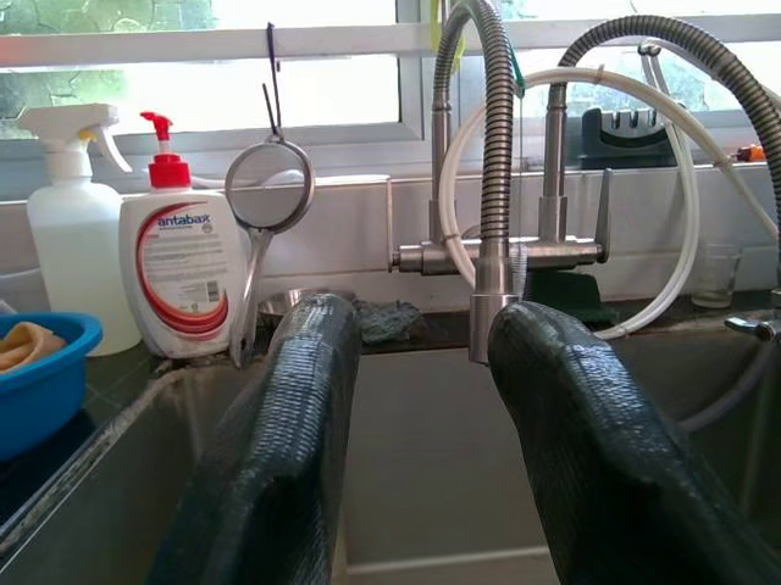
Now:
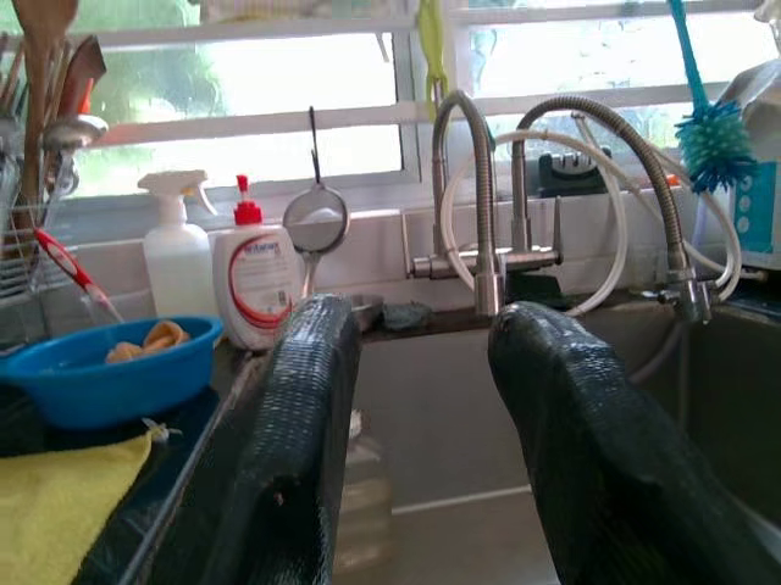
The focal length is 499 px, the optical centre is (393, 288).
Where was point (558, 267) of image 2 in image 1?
[600, 266]
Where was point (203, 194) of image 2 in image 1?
[109, 142]
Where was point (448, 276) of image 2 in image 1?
[445, 271]
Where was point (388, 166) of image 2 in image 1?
[380, 116]
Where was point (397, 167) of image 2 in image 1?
[392, 118]
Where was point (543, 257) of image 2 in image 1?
[581, 252]
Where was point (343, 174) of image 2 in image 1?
[317, 125]
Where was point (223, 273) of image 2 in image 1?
[130, 253]
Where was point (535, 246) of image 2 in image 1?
[570, 236]
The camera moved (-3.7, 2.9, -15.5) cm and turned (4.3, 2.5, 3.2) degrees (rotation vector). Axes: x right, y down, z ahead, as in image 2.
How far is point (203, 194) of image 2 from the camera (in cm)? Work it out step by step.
In image 1: (109, 142)
Lens distortion: small
Corrected for the turn = (109, 142) rotated by (-4.3, -2.5, -3.2) degrees = (78, 195)
Parallax in x = 78 − 203 = -125 px
Pixels from centre = 78 − 393 = -315 px
Depth = (focal length × move right − pixels from centre × move ahead) ÷ parallax = (499 × (-3.7) − (-315) × (-15.5)) ÷ (-125) = (-1846.3 − 4882.5) ÷ (-125) = -6728.8 ÷ (-125) = 53.8 cm
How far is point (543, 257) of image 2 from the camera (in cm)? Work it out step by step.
In image 1: (581, 252)
Lens distortion: small
Corrected for the turn = (581, 252) rotated by (-4.3, -2.5, -3.2) degrees = (555, 280)
Parallax in y = 280 − 257 = 23 px
Pixels from centre = 280 − 288 = -8 px
Depth = (focal length × move down − pixels from centre × move ahead) ÷ parallax = (499 × 2.9 − (-8) × (-15.5)) ÷ 23 = (1447.1 − 124) ÷ 23 = 1323.1 ÷ 23 = 57.5 cm
